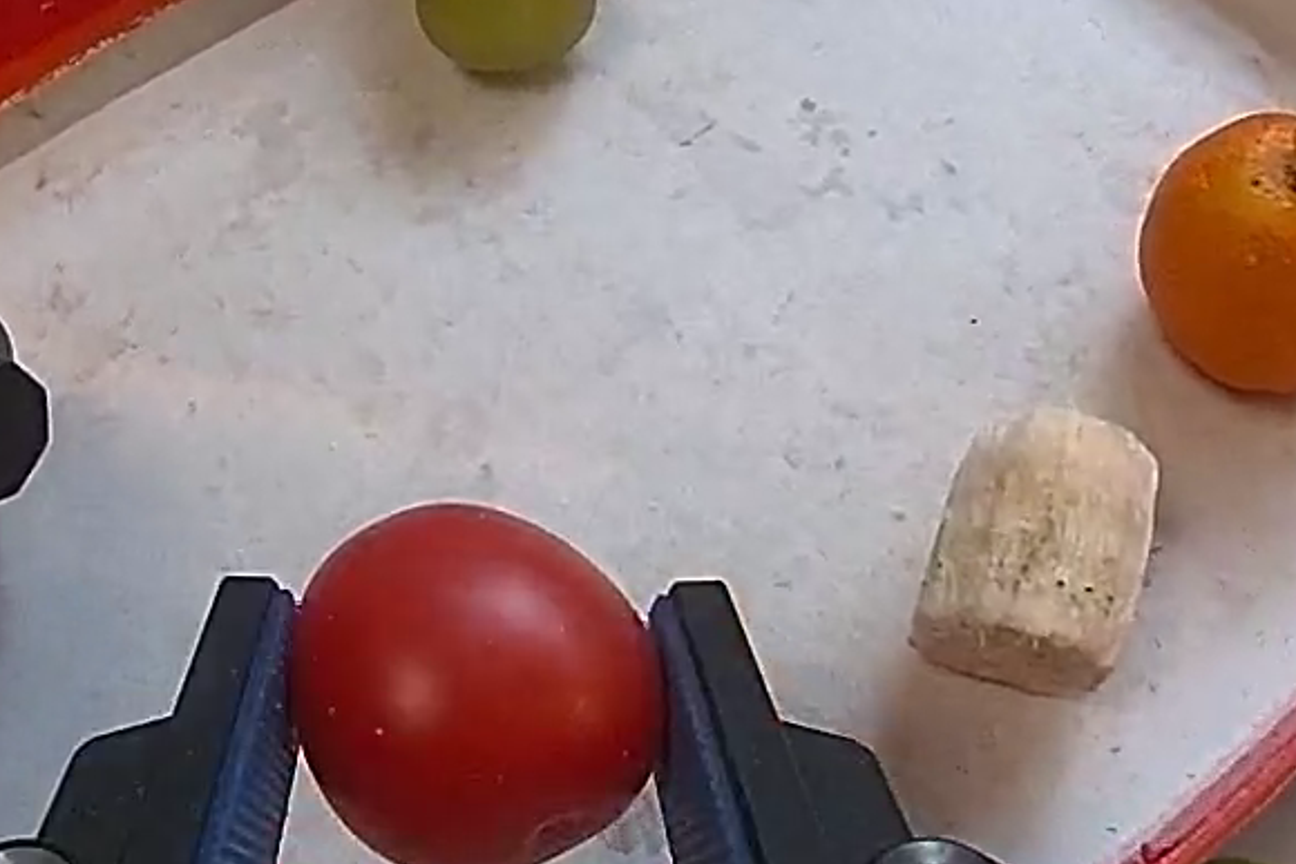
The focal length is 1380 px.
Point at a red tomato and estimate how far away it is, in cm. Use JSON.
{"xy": [470, 677], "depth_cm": 10.4}
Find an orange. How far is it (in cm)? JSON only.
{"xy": [1277, 224], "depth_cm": 14.2}
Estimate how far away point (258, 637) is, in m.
0.108
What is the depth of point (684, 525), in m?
0.167
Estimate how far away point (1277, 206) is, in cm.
14.2
